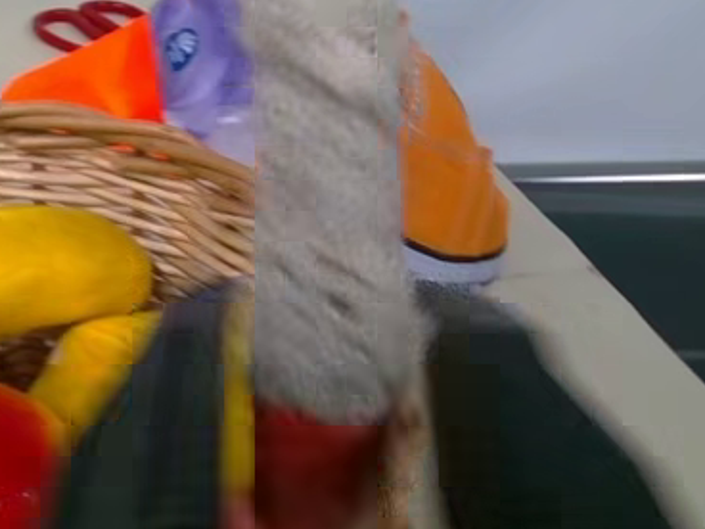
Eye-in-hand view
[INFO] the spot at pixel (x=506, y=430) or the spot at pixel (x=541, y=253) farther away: spot at pixel (x=541, y=253)
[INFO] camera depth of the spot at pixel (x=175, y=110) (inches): 12.8
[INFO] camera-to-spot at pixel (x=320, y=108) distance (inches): 2.7
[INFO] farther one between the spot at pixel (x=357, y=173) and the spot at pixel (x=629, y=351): spot at pixel (x=629, y=351)
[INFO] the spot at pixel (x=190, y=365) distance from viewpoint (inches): 2.8
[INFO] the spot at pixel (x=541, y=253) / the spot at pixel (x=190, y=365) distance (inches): 14.5
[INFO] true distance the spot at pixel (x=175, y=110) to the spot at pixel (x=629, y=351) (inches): 9.2
